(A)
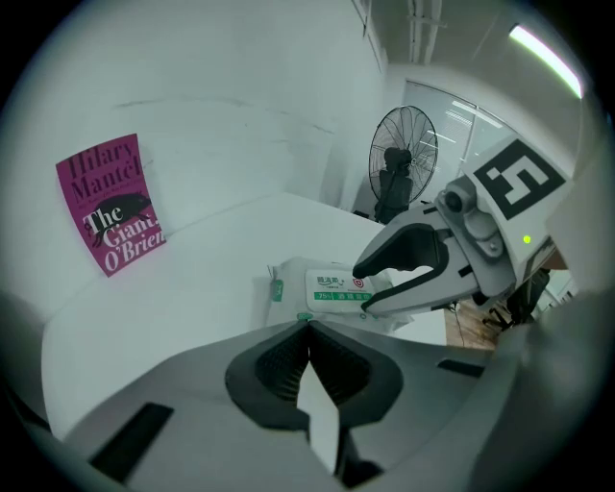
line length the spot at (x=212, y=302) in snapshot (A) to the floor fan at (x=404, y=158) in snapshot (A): 134.3 centimeters.
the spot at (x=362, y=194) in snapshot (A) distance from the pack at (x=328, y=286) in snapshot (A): 242.2 centimeters.
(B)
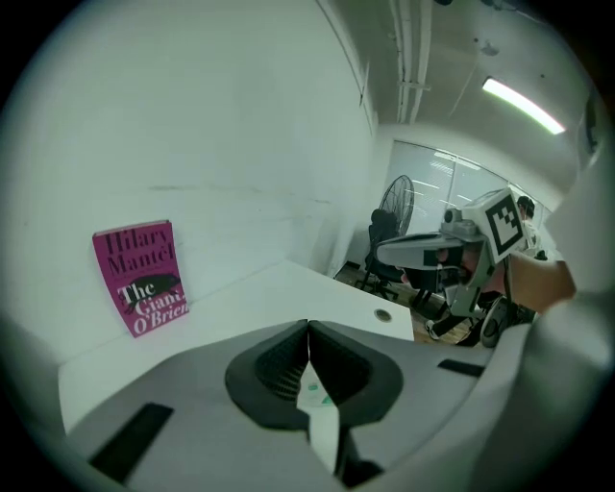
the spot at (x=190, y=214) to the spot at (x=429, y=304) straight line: 287.1 centimeters.
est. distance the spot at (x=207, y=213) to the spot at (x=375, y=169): 256.9 centimeters.
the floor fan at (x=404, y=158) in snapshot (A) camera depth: 87.6 centimeters.
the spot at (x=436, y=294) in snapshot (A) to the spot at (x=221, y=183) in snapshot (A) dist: 48.4 centimeters.
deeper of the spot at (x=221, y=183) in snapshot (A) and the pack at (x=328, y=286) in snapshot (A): The spot at (x=221, y=183) in snapshot (A).
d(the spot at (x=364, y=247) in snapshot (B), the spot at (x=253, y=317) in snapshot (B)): 242.8 centimeters.
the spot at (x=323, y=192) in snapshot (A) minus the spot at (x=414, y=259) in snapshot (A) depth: 87.5 centimeters.
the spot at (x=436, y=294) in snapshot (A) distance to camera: 8.6 centimeters.
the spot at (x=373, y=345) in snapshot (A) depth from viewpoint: 6.4 centimeters.
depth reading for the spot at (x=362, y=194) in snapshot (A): 224.7 centimeters.
